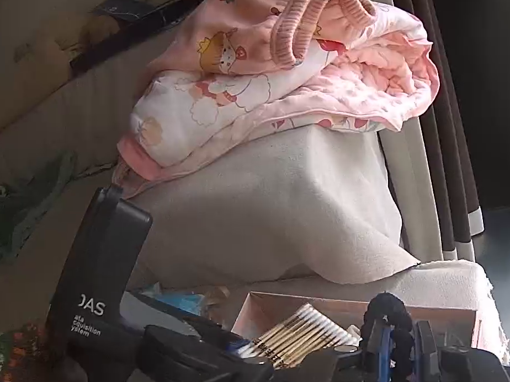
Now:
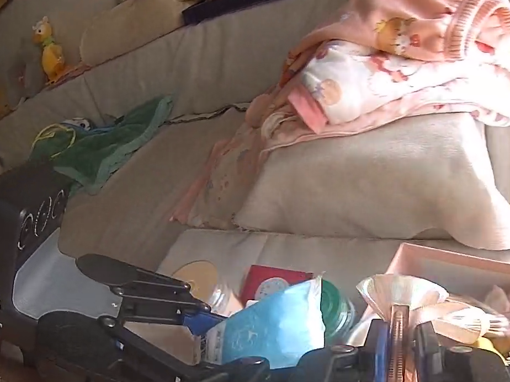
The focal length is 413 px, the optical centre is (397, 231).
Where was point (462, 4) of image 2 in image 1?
[291, 0]
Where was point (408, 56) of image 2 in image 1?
[235, 73]
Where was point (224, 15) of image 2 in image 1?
[109, 59]
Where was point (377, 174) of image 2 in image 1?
[217, 215]
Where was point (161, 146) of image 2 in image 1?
[67, 205]
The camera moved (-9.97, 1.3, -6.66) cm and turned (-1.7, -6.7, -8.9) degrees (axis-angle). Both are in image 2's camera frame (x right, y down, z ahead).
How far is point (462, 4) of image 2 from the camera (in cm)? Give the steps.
Match in image 1: (291, 0)
Lens distortion: too large to triangulate
Depth ≈ 41.6 cm
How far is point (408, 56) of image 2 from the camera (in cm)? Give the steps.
Match in image 1: (235, 73)
Lens distortion: too large to triangulate
Depth ≈ 43.2 cm
